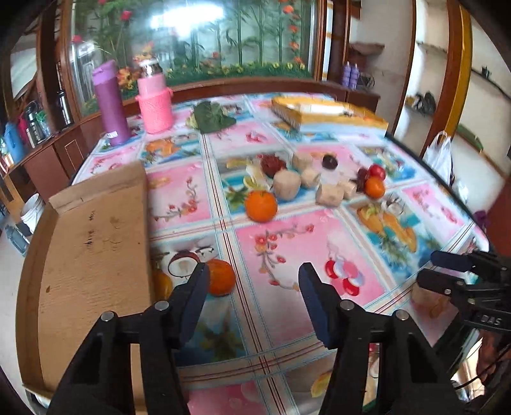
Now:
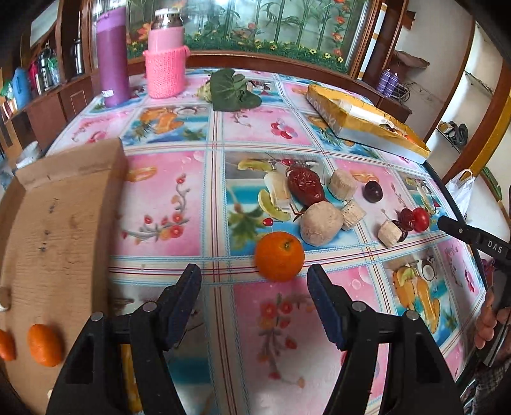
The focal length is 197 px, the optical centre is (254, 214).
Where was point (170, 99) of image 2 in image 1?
[165, 132]
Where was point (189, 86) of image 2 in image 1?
[178, 120]
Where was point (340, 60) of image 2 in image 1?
[302, 66]
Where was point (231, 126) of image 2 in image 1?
[216, 142]
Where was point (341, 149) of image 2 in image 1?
[303, 140]
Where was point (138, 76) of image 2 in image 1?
[131, 118]
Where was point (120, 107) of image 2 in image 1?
[125, 145]
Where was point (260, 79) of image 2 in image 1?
[232, 102]
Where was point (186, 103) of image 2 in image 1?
[178, 133]
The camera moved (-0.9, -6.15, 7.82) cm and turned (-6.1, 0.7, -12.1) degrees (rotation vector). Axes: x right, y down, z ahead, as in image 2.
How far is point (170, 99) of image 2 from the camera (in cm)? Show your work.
In image 1: (165, 132)
Lens distortion: too large to triangulate
Depth by eye ≈ 30.0 cm
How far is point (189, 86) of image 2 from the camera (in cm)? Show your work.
In image 1: (178, 120)
Lens distortion: too large to triangulate
Depth by eye ≈ 33.9 cm
